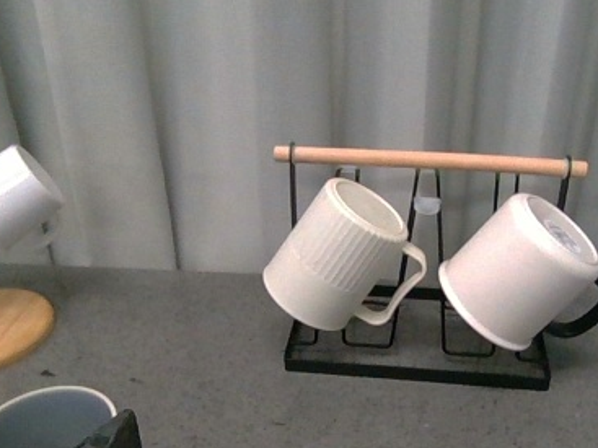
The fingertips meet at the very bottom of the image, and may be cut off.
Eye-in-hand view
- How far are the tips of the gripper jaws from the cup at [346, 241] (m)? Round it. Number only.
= 0.38
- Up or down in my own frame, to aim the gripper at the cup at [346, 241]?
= down
